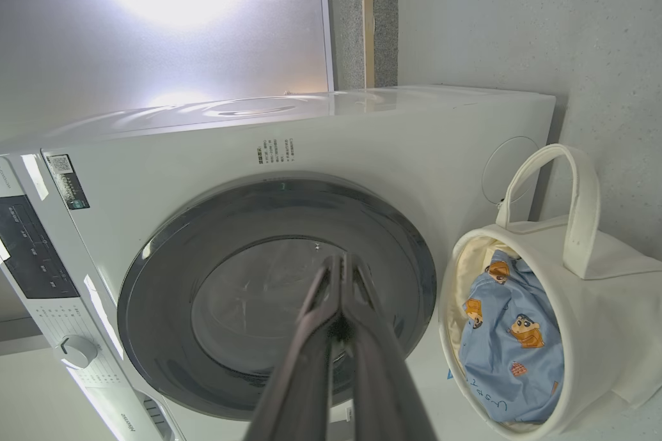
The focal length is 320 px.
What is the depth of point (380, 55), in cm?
100.2
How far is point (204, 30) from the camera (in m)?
1.141
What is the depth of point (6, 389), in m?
1.118
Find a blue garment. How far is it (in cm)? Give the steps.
Pixel: (511, 353)
Endpoints: (511, 258), (511, 420)
Size in the image = 420 - 258 = 162 px
True size ≈ 22.2 cm
Distance from the camera = focal length × true size / size in the image = 320 × 22.2 / 162 = 43.9 cm
